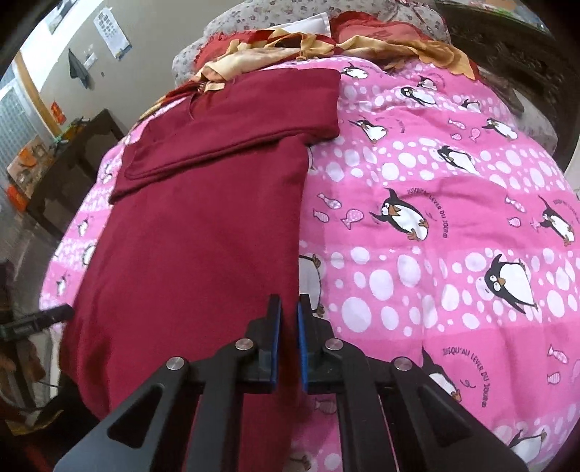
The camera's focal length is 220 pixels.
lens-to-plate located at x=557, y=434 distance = no plate in view
measured depth of pixel x=415, y=305 = 0.131 metres
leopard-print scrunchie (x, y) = no leopard-print scrunchie in view
quilt pixel = x=435, y=182
